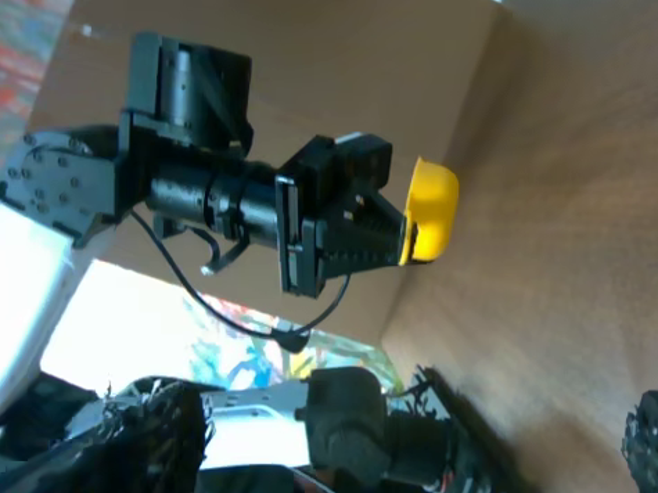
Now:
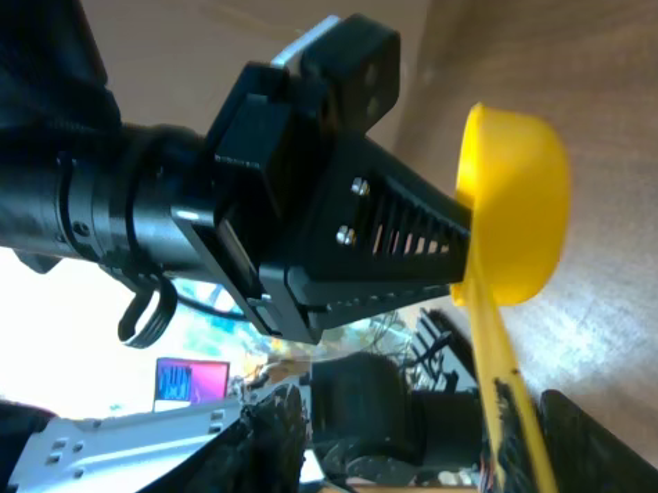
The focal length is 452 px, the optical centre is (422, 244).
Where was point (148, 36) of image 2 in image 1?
hidden
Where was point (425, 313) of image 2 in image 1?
[420, 369]
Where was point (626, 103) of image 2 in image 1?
[572, 192]
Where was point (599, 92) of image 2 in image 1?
[557, 186]
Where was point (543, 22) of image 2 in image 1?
[527, 139]
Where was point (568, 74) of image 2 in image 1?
[539, 174]
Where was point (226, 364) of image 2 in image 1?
hidden
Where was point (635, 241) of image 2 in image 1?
[570, 290]
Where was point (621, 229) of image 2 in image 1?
[562, 282]
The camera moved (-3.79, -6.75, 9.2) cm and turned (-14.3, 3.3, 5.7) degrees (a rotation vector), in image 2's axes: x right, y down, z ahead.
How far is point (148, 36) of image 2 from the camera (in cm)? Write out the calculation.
In image 1: hidden, so can't triangulate
Depth ≈ 69.3 cm
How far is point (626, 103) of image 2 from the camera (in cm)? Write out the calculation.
In image 1: (572, 192)
Lens distortion: small
With the camera's turn undone = (572, 192) rotated by (14.3, -3.3, -5.7) degrees = (541, 59)
Parallax in x = 541 - 626 = -85 px
Pixels from centre = 541 - 422 = 119 px
Depth = (focal length * move right - pixels from centre * move ahead) / parallax = (452 * (-3.79) - 119 * 9.2) / (-85) = (-1713.08 - 1094.8) / (-85) = -2807.88 / (-85) = 33.0 cm
